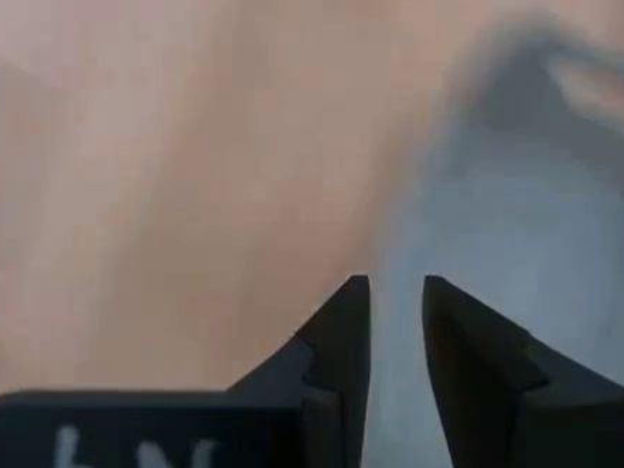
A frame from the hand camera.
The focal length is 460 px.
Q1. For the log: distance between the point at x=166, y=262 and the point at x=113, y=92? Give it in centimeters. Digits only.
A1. 8.1

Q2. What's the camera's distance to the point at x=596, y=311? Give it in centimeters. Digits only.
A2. 22.9

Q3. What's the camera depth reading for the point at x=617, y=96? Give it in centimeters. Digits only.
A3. 24.0

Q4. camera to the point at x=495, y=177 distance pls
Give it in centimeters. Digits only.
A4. 23.0

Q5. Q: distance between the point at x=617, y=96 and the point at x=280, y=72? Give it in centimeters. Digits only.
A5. 18.5

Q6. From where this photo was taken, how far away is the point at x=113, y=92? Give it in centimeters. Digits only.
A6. 21.4

